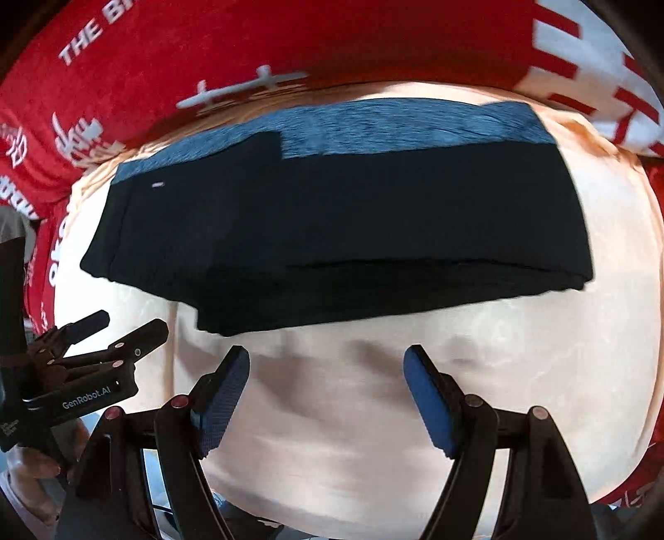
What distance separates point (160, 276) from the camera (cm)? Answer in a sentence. In this image, the depth of point (160, 276) is roughly 23.7cm.
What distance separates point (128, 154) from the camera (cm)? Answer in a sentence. In this image, the depth of point (128, 154) is roughly 30.9cm.
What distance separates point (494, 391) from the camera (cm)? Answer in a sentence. In this image, the depth of point (494, 391) is roughly 14.7cm.
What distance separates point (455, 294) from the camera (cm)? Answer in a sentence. In this image, the depth of point (455, 294) is roughly 16.1cm.
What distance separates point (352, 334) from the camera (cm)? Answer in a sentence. In this image, the depth of point (352, 334) is roughly 18.1cm.
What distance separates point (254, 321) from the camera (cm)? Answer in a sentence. In this image, the depth of point (254, 321) is roughly 19.9cm.
